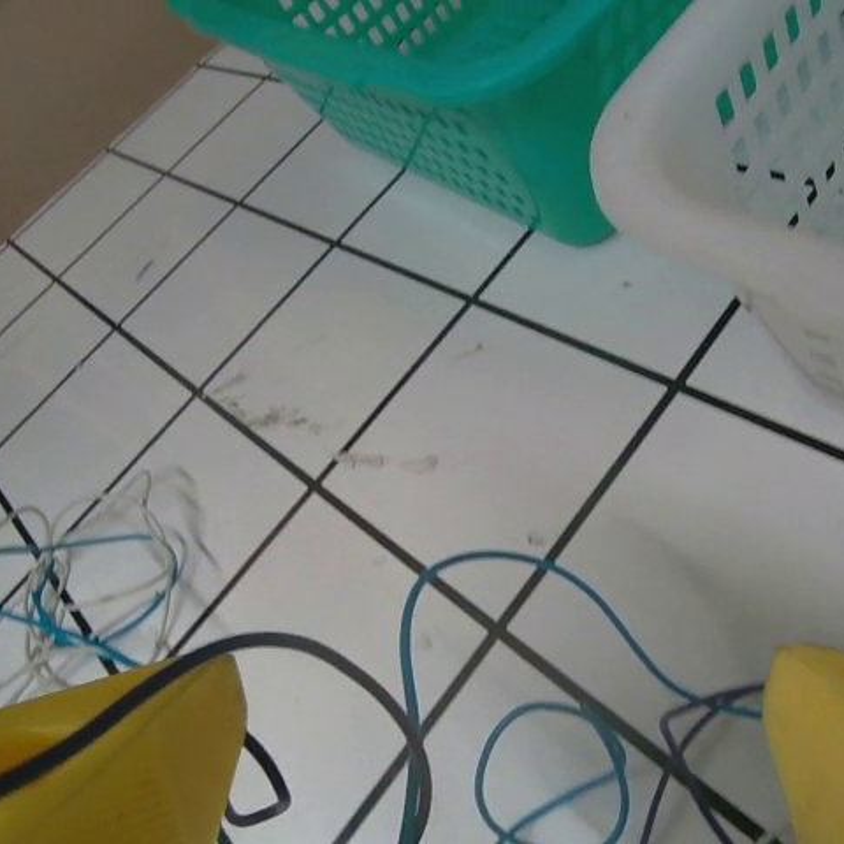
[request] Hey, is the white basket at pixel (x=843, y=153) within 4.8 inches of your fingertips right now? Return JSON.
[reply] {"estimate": false}
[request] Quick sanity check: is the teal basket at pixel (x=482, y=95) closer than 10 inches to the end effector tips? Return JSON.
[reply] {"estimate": true}
